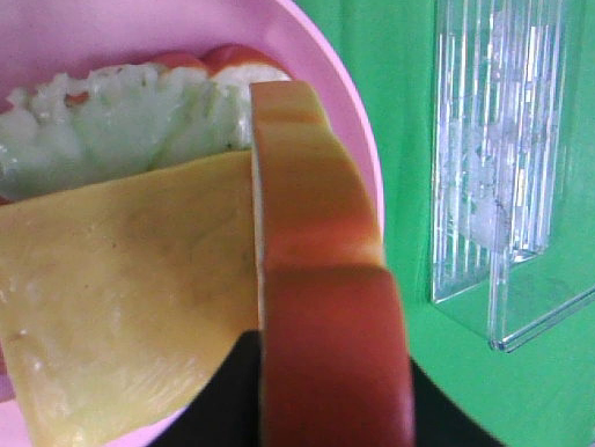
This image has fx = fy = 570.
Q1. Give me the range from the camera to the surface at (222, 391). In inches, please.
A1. 4

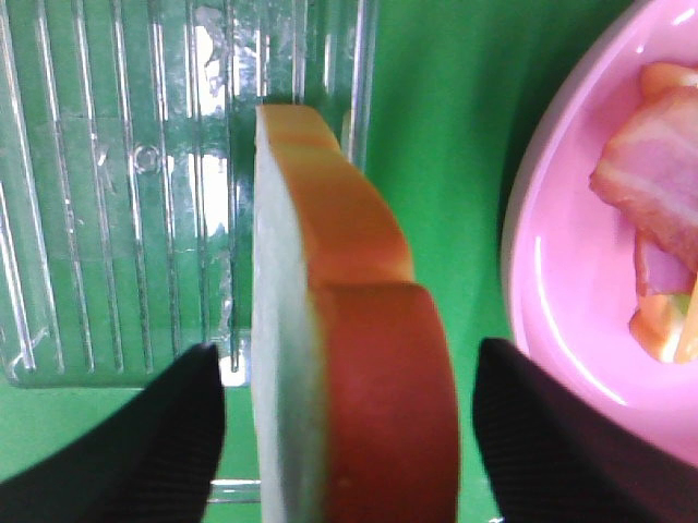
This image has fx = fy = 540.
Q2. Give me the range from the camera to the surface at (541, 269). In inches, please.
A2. 8

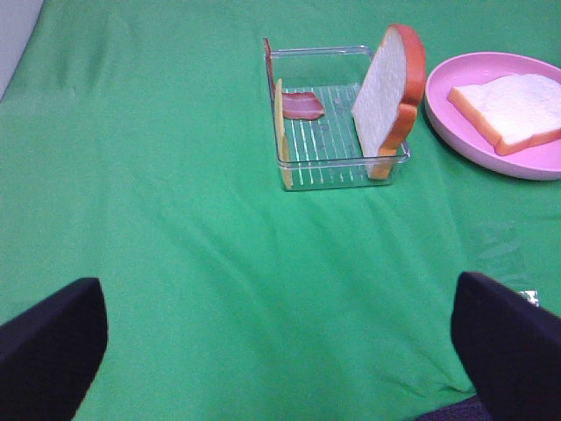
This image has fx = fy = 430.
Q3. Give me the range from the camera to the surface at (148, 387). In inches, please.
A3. 13

